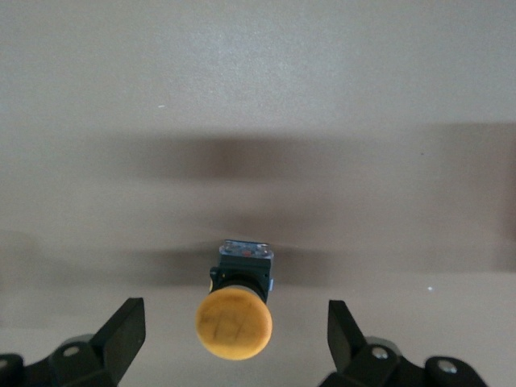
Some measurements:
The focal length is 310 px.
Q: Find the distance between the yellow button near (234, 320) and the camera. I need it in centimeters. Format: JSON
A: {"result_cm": 15.1}
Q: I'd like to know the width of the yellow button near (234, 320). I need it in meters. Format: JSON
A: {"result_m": 0.037}
